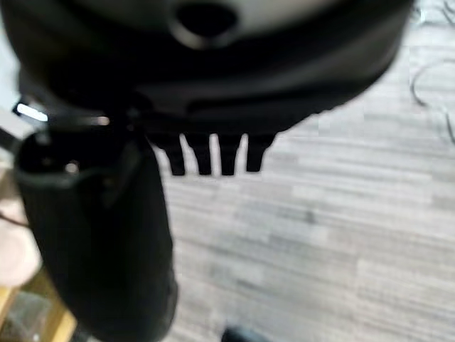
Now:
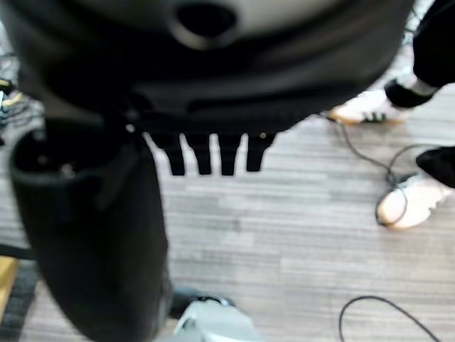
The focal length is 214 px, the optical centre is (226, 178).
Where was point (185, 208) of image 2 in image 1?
[259, 192]
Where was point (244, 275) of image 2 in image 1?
[314, 267]
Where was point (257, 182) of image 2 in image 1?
[338, 176]
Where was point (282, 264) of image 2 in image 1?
[359, 266]
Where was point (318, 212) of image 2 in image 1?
[414, 218]
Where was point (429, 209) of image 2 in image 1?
out of view
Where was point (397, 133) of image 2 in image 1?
out of view
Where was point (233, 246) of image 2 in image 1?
[304, 236]
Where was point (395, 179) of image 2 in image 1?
out of view
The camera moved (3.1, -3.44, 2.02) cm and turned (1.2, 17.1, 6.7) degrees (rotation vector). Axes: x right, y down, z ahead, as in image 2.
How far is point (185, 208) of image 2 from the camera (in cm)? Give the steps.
In image 1: (259, 192)
Lens distortion: small
With the camera's turn undone = (259, 192) rotated by (-1.2, -17.1, -6.7) degrees = (196, 196)
Shift in y = 196 - 208 = -12 px
Pixels from centre = 196 - 178 = 18 px
Depth = (focal length * move down - pixels from centre * move ahead) / shift = (214 * (-3.44) - 18 * 2.02) / (-12) = (-736.16 - 36.36) / (-12) = -772.52 / (-12) = 64.4 cm
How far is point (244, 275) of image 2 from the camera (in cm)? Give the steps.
In image 1: (314, 267)
Lens distortion: small
With the camera's turn undone = (314, 267) rotated by (-1.2, -17.1, -6.7) degrees = (255, 259)
Shift in y = 259 - 275 = -16 px
Pixels from centre = 259 - 178 = 81 px
Depth = (focal length * move down - pixels from centre * move ahead) / shift = (214 * (-3.44) - 81 * 2.02) / (-16) = (-736.16 - 163.62) / (-16) = -899.78 / (-16) = 56.2 cm
